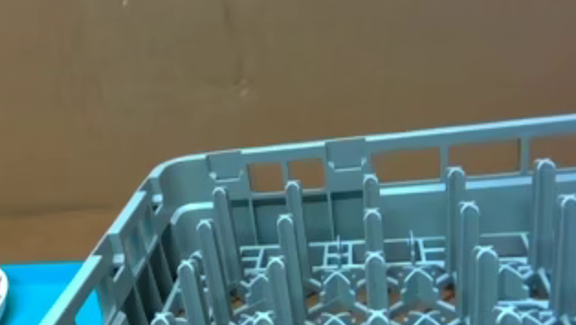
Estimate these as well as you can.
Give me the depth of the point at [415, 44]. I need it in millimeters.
About 573 millimeters

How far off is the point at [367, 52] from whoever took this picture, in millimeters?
About 579 millimeters

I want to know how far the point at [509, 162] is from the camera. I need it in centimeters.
About 60 centimeters

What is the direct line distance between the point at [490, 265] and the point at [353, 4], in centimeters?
About 32 centimeters

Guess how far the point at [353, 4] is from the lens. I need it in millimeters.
About 566 millimeters

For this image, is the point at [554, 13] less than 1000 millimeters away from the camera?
Yes

